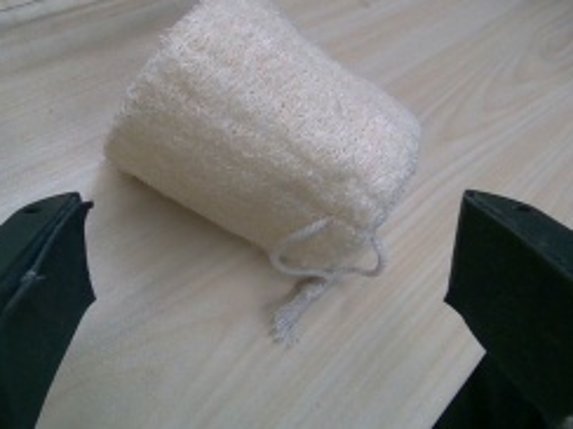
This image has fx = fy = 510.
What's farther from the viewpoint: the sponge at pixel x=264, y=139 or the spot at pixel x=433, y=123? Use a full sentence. Between the sponge at pixel x=264, y=139 and the spot at pixel x=433, y=123, the greater distance from the camera belongs to the spot at pixel x=433, y=123.
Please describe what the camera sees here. A pale, rough-textured loofah with a cord loop lies on a light surface with a wood-grain pattern. Two dark gripper fingers come in from the left and right edges of the photo.
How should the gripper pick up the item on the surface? Squeeze gently around its middle.
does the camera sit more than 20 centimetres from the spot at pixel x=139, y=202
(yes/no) No
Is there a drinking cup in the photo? No, there is no drinking cup in view.
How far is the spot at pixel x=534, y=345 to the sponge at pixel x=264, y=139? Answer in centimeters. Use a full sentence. The real-world distance between the spot at pixel x=534, y=345 and the sponge at pixel x=264, y=139 is approximately 7.2 centimetres.
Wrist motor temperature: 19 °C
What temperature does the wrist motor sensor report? The wrist motor sensor reports 19 °C.
